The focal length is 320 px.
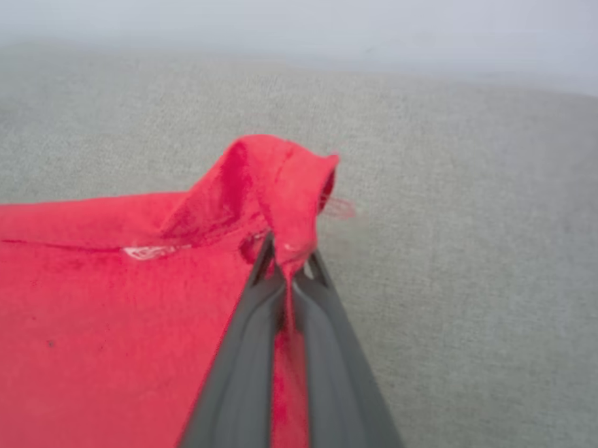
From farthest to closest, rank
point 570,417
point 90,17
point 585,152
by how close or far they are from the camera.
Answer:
point 90,17 > point 585,152 > point 570,417

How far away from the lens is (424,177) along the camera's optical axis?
257 millimetres

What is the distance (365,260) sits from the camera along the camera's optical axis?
22.6 centimetres

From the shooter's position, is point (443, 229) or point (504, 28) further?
point (504, 28)

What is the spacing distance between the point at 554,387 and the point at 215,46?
1.879ft

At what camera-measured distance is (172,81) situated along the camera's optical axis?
0.333 metres

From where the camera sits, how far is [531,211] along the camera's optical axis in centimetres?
24.2

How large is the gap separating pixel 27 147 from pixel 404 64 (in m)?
0.487

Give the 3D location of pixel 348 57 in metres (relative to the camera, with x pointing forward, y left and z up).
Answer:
(0.481, -0.074, 0.253)

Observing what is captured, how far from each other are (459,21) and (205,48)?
374 mm

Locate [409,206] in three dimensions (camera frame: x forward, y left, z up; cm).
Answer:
(24.5, -8.3, 1.4)

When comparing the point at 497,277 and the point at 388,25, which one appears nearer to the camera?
the point at 497,277

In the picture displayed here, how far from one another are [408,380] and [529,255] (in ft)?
0.402

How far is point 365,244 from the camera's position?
9.10 inches

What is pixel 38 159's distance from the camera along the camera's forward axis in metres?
0.283

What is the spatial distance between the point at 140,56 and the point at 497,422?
0.473m

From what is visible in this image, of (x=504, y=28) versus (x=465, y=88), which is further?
(x=504, y=28)

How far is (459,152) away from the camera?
269mm

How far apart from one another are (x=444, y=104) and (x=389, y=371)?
23.9 centimetres

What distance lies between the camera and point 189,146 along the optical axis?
0.921 ft

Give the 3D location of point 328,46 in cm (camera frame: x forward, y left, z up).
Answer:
(47.1, -4.4, 26.5)

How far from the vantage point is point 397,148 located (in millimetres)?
272

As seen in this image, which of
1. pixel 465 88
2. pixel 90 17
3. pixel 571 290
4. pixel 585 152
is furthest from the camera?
pixel 90 17
